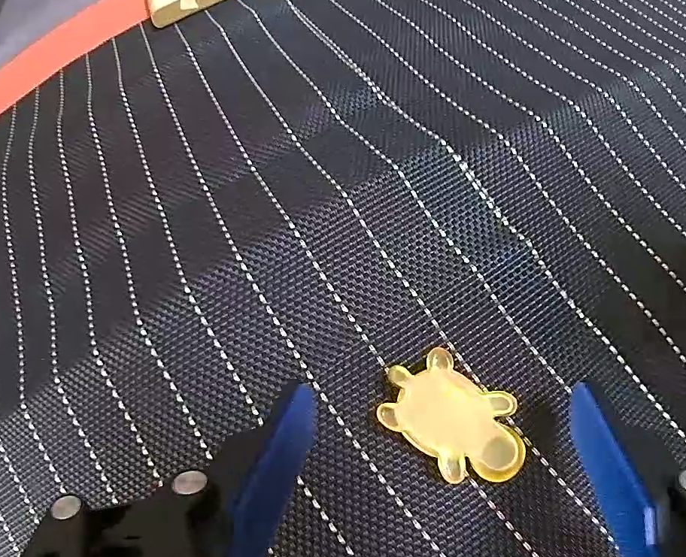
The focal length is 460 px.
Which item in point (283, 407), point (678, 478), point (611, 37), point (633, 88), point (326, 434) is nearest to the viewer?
point (678, 478)

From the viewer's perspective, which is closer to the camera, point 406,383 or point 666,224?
point 406,383

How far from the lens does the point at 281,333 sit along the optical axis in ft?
0.466

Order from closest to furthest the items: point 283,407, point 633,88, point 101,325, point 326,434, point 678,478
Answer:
point 678,478 < point 283,407 < point 326,434 < point 101,325 < point 633,88

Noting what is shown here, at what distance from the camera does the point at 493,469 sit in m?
0.112

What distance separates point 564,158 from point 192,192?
0.146 meters

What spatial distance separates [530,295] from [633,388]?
4.6 centimetres

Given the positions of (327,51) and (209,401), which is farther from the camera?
(327,51)

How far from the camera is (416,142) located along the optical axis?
16.6 centimetres

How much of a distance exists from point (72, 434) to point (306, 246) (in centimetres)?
10.6

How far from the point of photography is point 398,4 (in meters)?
0.218

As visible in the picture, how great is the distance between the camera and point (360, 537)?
115mm

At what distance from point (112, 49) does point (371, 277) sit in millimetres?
228

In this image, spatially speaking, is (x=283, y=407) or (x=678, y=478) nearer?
(x=678, y=478)

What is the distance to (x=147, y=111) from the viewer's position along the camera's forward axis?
20.1 cm

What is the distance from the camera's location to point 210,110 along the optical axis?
194mm

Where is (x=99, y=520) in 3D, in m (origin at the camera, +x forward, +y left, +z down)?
(0.074, 0.051, 0.046)

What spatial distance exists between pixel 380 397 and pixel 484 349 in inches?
1.36

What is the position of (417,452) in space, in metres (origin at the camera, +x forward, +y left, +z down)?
(0.123, -0.019, 0.049)

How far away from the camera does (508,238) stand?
0.482 ft

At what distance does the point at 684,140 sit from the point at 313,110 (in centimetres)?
16.7

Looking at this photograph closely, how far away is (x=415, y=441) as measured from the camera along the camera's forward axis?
116 millimetres

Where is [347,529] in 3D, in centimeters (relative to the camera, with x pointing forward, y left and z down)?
(11.6, 0.2, 7.0)
